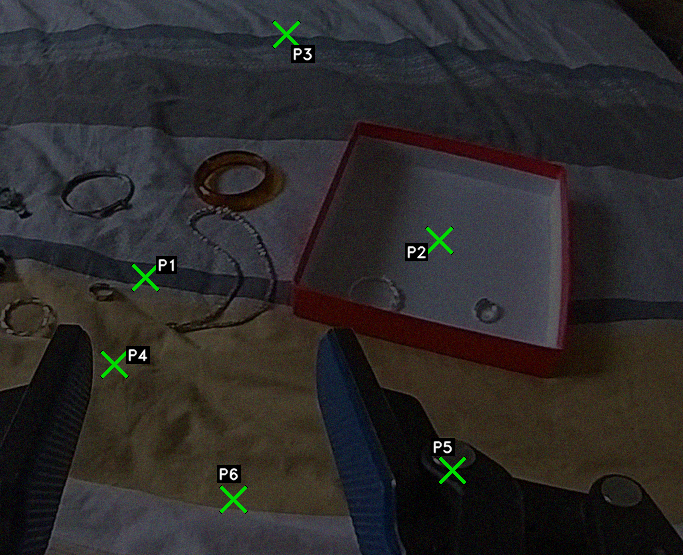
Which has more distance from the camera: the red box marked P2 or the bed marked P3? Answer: bed
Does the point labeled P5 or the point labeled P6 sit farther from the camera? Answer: point labeled P6
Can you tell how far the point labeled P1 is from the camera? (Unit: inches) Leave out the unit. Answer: 17.7
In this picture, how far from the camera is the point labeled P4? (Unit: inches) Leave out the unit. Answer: 15.4
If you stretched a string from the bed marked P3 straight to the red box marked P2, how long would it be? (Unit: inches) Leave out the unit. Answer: 16.8
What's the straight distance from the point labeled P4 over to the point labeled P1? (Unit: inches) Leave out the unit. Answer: 3.4
